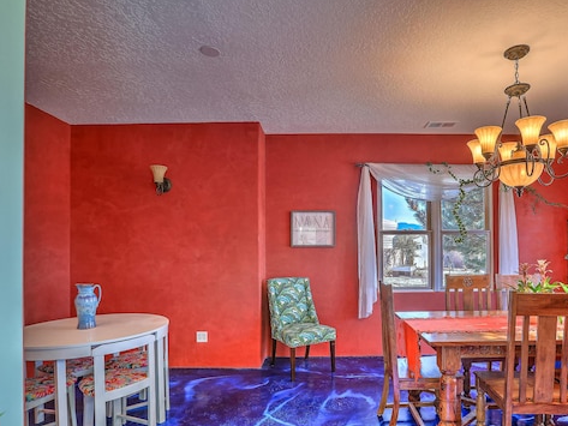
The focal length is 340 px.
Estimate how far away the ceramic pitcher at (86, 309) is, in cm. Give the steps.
Edge pixels: (88, 283), (85, 329)
Actual size: about 29.9 cm
Apparent size = sqrt((88 - 85)^2 + (329 - 283)^2) = 46 px
Depth = focal length * actual size / apparent size = 340 * 29.9 / 46 = 221.0 cm
